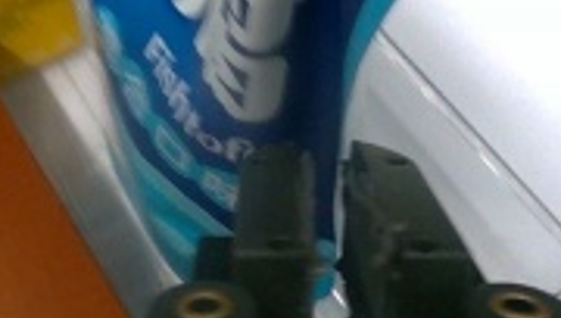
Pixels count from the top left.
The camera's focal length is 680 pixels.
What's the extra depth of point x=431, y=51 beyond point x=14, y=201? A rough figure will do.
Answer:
12 cm
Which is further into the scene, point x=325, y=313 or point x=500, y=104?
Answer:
Point x=500, y=104
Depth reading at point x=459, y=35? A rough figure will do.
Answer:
30 cm
